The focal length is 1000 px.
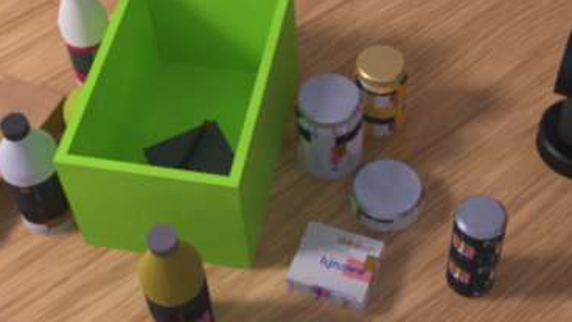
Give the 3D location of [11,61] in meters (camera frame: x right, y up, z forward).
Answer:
(-0.378, 0.137, 1.363)

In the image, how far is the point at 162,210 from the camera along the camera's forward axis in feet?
3.571

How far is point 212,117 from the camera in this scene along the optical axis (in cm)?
128.6

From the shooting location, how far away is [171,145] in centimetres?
125.2

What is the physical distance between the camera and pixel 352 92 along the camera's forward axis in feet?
3.790

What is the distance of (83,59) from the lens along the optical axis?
48.67 inches

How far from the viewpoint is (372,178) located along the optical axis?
1.182m

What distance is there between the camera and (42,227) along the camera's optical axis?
1.183 meters

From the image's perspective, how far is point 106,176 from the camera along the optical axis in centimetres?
105.3

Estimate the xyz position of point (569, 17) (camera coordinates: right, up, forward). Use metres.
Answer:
(0.383, 0.194, 1.359)

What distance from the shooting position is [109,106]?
3.837 ft
